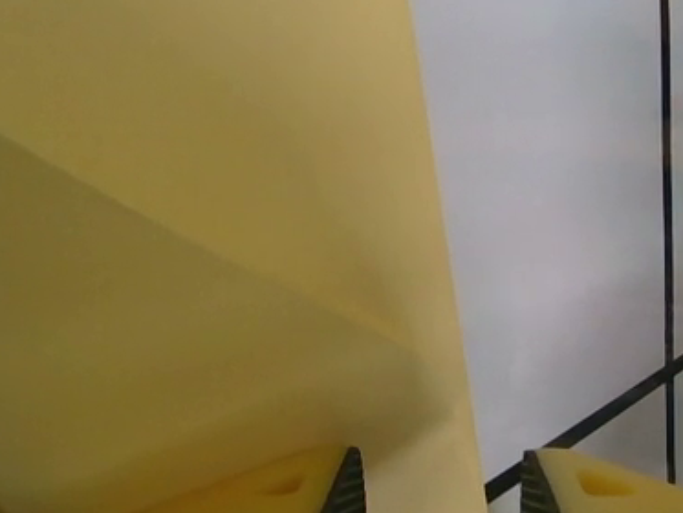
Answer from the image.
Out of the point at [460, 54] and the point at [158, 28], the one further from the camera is the point at [460, 54].
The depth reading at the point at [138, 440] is 7.9cm.
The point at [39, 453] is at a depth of 7.3cm.
